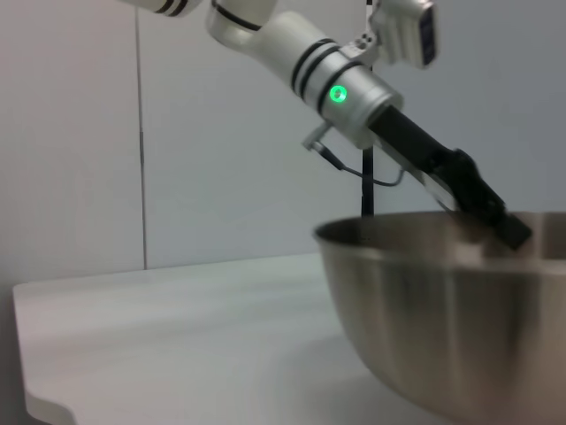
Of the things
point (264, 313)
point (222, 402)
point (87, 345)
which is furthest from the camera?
point (264, 313)

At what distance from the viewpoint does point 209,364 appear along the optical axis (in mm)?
443

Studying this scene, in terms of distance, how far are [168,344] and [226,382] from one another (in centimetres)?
10.5

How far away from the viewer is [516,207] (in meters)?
0.744

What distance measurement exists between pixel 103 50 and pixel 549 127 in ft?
1.981

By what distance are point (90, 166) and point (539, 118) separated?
0.609 meters

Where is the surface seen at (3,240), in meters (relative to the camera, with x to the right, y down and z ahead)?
(-0.379, 0.035, 0.717)

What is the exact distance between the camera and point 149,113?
0.792 meters

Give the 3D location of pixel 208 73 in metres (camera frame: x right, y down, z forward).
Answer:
(-0.125, -0.217, 0.829)

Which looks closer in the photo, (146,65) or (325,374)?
(325,374)

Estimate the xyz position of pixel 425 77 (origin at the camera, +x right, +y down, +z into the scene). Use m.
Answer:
(0.222, -0.221, 0.873)

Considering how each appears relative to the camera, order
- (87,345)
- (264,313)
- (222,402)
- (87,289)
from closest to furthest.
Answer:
(222,402), (87,345), (264,313), (87,289)

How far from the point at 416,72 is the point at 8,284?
27.29 inches

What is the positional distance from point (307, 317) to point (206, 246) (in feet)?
1.069

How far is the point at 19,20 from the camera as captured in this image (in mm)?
693

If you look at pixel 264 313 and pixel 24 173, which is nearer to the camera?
pixel 264 313

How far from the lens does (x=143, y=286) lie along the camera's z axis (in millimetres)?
718

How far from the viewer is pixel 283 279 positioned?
76.5 centimetres

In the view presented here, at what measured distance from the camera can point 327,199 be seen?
3.184 ft

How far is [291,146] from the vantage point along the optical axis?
3.016 ft

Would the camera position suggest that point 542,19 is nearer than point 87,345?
No

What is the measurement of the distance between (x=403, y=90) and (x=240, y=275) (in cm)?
42.5

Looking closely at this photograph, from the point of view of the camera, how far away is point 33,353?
46.8cm
